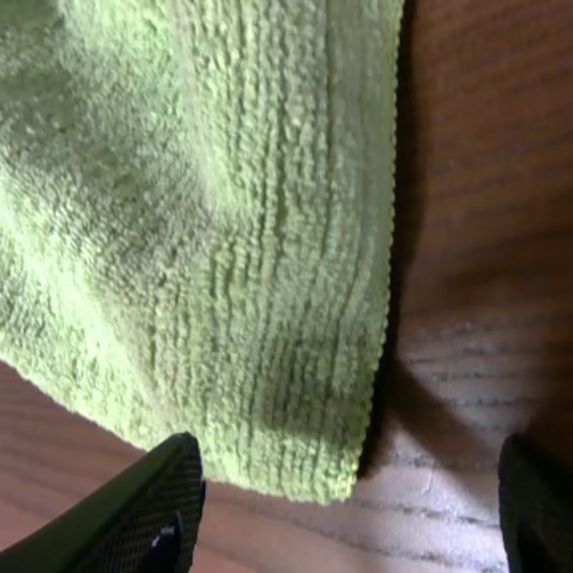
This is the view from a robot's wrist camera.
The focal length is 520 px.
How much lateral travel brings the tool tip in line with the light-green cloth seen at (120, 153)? 6cm to the left
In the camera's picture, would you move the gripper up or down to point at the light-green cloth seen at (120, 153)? Up
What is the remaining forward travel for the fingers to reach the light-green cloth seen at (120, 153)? Roughly 6cm
